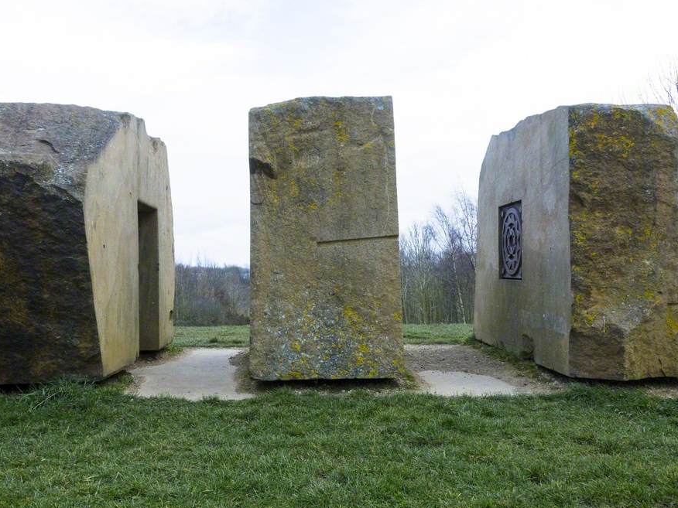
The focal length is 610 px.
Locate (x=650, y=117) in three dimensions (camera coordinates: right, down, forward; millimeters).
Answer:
(2550, -1114, 5183)

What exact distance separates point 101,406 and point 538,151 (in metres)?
4.38

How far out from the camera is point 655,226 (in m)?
5.14

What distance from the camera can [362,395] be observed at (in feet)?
15.4

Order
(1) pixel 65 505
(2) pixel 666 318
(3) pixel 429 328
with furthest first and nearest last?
1. (3) pixel 429 328
2. (2) pixel 666 318
3. (1) pixel 65 505

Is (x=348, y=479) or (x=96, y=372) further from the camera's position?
(x=96, y=372)

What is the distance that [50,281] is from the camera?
4.39m

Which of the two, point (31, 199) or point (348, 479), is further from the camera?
point (31, 199)

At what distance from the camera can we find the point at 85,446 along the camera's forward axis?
3.43 meters

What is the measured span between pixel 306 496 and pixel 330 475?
0.31 meters

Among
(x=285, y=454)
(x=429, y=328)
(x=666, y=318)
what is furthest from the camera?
(x=429, y=328)

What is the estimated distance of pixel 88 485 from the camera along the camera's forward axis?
9.15 feet

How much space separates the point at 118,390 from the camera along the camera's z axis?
15.4 ft

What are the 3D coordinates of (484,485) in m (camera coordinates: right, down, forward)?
(0.68, 1.09, 2.89)

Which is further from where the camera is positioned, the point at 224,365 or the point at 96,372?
the point at 224,365

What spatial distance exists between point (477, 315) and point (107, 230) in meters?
4.77

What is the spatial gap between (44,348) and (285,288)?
188 centimetres

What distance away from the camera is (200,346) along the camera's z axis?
25.5 ft

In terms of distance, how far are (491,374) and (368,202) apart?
2109mm

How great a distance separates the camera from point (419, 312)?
62.4 feet

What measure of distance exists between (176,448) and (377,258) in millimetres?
2321

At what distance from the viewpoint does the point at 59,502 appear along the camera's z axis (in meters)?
2.58

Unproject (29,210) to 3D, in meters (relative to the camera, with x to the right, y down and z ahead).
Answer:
(-2.21, -0.31, 4.31)
